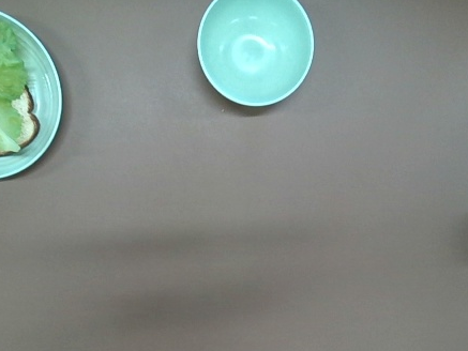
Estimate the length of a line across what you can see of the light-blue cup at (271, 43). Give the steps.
Physical size ~ 13.5 cm
Edge pixels: (197, 43), (313, 43)
Size in pixels = 313 - 197 = 116 px
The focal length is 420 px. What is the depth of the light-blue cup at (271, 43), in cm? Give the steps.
Distance from the camera = focal length * physical size / size in pixels = 420 * 13.5 / 116 = 48.9 cm
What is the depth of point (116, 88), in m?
0.520
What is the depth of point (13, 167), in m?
0.514
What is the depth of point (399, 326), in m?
0.613
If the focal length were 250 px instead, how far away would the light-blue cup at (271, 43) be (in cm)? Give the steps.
Distance from the camera = focal length * physical size / size in pixels = 250 * 13.5 / 116 = 29.1 cm
